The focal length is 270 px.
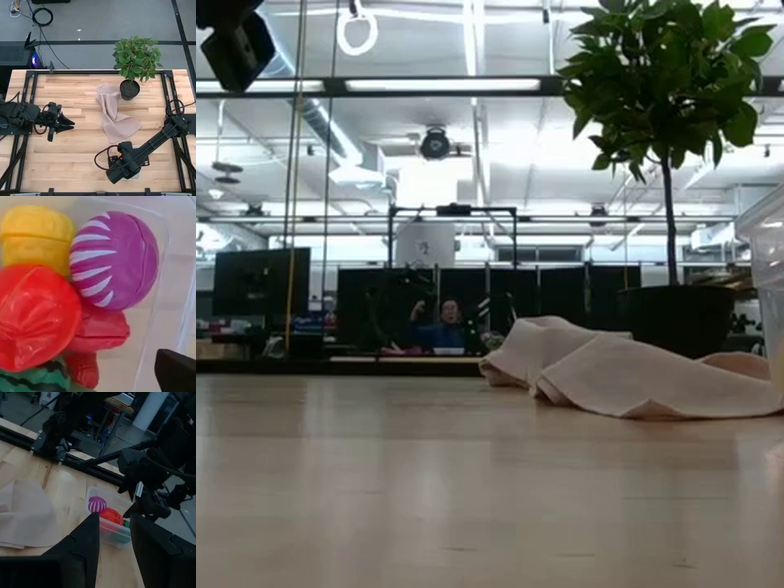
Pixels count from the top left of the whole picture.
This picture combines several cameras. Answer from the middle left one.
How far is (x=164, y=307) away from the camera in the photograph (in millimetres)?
249

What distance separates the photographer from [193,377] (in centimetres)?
9.2

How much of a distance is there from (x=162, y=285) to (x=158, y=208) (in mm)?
62

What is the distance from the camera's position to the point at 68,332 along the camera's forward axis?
14.3 cm

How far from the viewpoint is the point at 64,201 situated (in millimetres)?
209

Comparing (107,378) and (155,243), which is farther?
(107,378)

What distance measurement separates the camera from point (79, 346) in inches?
6.71

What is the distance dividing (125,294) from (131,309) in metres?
0.09

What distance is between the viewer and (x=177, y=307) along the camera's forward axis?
0.830 ft

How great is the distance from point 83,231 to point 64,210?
0.230ft

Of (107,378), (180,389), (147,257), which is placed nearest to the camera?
(180,389)

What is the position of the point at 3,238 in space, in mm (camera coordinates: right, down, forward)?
(-58, -35, 164)

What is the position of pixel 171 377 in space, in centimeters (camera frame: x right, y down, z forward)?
(2.5, 3.0, 10.2)

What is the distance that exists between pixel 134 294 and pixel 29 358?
6.7 centimetres

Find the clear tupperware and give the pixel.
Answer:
(78, 311)

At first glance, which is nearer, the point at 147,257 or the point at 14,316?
the point at 14,316

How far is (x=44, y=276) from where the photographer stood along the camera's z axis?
14.0 centimetres

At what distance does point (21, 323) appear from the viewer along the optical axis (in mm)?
131
